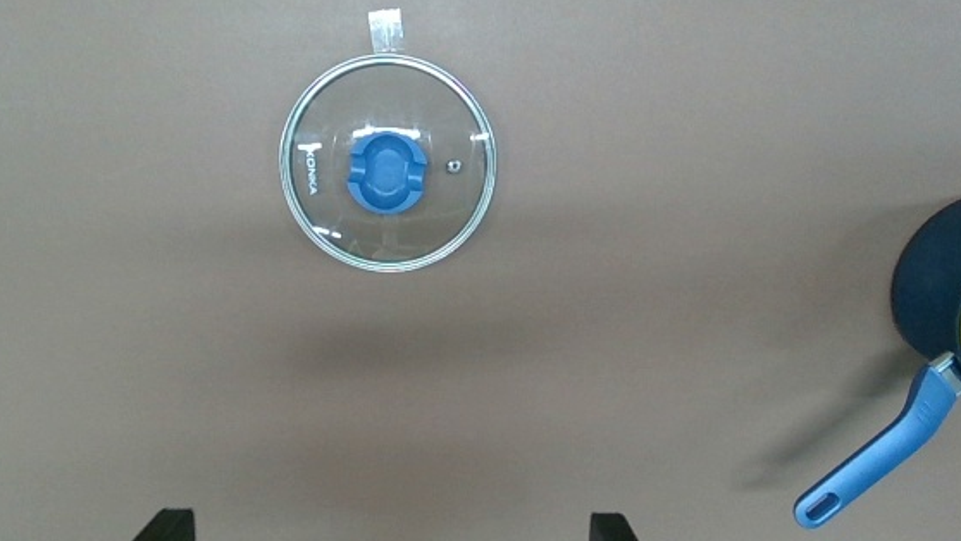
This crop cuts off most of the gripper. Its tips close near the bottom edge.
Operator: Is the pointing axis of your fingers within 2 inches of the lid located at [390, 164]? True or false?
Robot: False.
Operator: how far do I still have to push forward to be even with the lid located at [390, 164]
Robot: 33.3 centimeters.
